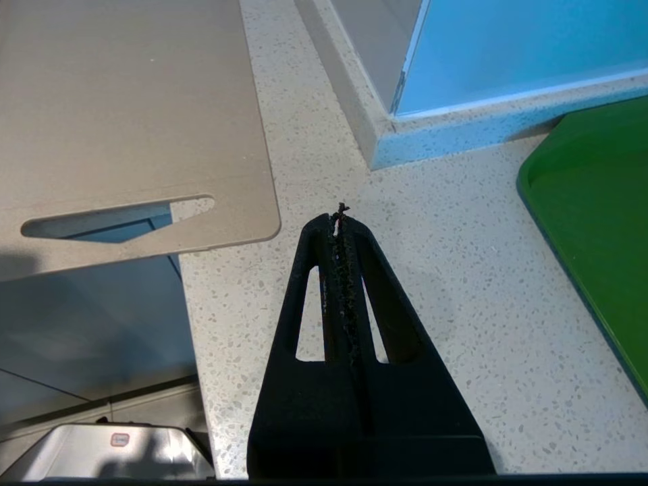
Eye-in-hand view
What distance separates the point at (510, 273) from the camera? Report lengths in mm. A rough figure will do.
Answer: 439 millimetres from the camera.
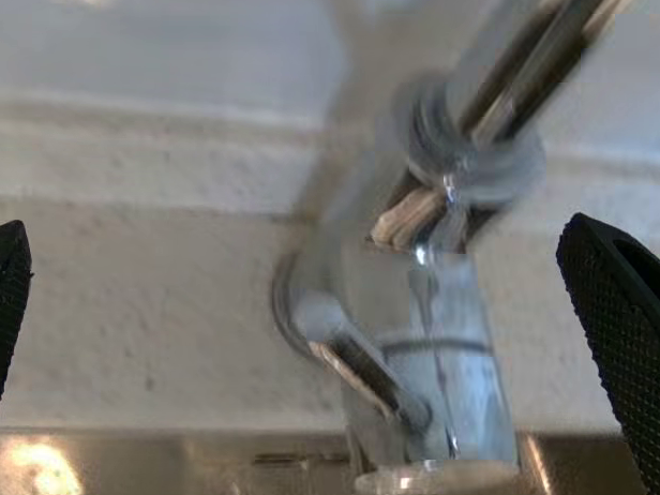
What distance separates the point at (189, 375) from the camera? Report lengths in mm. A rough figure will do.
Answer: 249 millimetres from the camera.
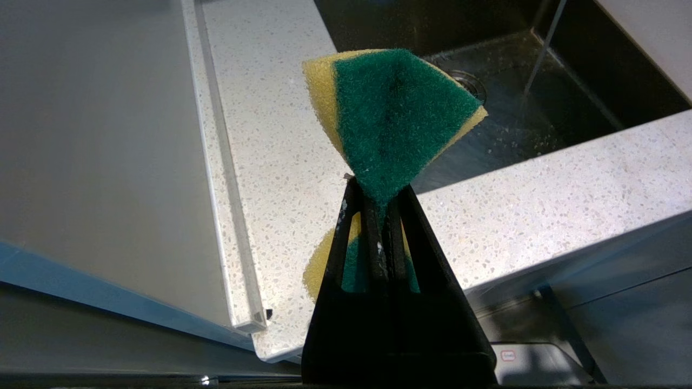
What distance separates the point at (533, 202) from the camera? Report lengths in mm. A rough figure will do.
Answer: 332 millimetres from the camera.
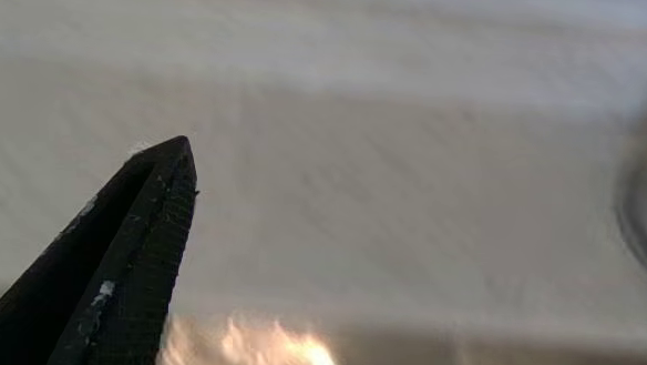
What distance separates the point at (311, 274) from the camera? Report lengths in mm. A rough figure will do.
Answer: 249 millimetres from the camera.
